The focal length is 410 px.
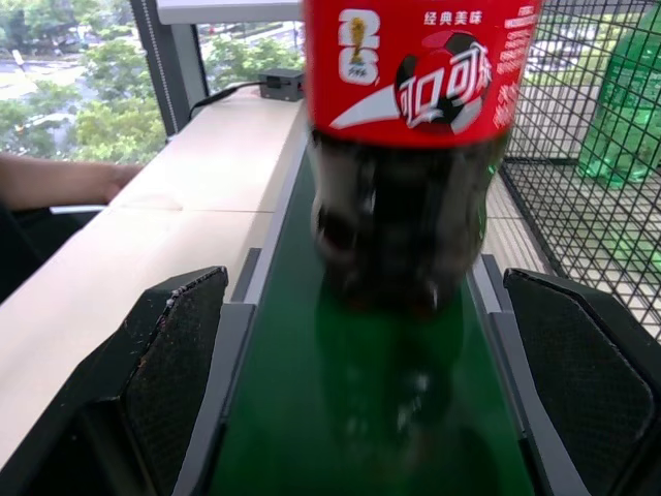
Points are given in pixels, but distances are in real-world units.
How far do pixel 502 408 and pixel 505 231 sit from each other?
7.96 inches

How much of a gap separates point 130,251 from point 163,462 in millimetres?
270

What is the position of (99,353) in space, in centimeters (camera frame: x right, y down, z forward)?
(-3.5, 1.6, 6.1)

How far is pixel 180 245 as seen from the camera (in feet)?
1.00

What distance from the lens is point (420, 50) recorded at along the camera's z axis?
9.2 cm

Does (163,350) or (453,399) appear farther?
(453,399)

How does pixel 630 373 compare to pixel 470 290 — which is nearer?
pixel 630 373

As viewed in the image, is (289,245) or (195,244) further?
(195,244)

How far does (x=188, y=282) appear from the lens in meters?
0.08

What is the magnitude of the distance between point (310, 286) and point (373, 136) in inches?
2.90

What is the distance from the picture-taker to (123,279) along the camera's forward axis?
0.28 m

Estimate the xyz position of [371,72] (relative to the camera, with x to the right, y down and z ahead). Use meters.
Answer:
(0.010, -0.043, 0.098)

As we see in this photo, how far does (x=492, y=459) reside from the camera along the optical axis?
0.340 feet

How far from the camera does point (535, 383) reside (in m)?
0.09

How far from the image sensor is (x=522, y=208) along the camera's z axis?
316 millimetres

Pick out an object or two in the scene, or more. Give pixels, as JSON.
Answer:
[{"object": "bottle", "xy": [411, 155]}]

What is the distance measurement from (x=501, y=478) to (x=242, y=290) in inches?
4.36

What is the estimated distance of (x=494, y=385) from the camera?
4.75 inches
